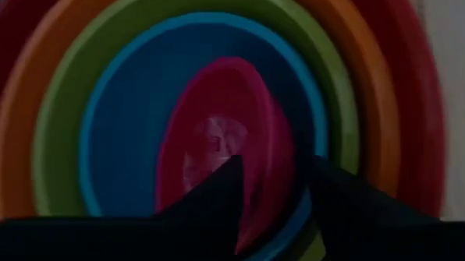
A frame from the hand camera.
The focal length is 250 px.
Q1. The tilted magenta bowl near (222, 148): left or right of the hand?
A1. left

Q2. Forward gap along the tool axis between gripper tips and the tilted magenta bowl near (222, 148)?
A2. 1.1 inches

